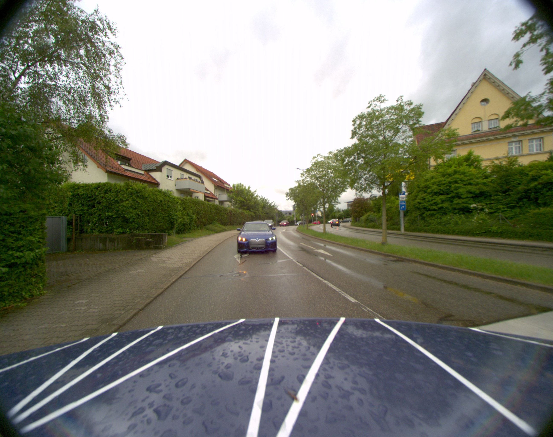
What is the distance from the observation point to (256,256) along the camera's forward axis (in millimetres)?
8758

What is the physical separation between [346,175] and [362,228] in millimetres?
25488

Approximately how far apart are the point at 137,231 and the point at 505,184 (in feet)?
78.4

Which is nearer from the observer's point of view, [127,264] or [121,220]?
[127,264]

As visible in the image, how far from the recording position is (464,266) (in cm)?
596

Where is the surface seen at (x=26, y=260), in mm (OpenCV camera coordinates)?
(-4718, 744, 3653)

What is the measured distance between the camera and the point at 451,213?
55.5ft

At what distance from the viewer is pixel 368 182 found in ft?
29.7

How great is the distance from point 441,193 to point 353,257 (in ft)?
48.1

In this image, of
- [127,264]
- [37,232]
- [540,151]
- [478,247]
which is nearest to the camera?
[37,232]

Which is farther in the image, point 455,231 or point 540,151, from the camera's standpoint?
point 540,151

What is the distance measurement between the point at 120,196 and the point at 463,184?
24.8 metres

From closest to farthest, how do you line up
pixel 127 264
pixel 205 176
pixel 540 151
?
pixel 127 264, pixel 540 151, pixel 205 176

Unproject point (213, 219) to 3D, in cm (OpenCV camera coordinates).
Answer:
(-799, -18, 2428)

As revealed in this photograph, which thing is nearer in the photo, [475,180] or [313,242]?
[313,242]

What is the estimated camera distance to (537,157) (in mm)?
21291

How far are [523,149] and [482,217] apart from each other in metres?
15.0

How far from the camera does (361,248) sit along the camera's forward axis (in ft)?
34.0

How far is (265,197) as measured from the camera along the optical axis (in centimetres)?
5494

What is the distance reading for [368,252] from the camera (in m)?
9.25

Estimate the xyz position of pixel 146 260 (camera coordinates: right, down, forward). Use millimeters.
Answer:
(-5176, 1568, 7653)

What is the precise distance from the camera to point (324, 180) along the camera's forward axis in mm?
14934

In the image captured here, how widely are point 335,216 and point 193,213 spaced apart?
218 feet
